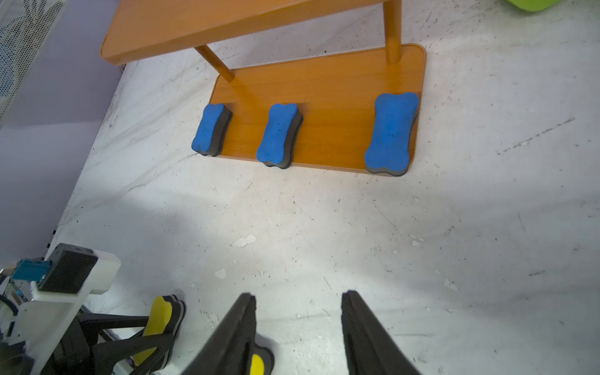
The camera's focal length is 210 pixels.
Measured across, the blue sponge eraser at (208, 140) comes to 0.038 m.
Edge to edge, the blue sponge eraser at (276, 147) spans 0.037 m.
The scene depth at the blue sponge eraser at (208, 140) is 0.288 m.
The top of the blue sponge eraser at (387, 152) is 0.032 m above the table.
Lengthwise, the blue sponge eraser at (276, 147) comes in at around 0.072 m.
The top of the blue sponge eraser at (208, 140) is 0.032 m above the table.
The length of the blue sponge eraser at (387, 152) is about 0.070 m.
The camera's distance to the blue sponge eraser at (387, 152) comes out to 0.186 m.
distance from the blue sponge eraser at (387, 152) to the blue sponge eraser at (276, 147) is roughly 0.116 m
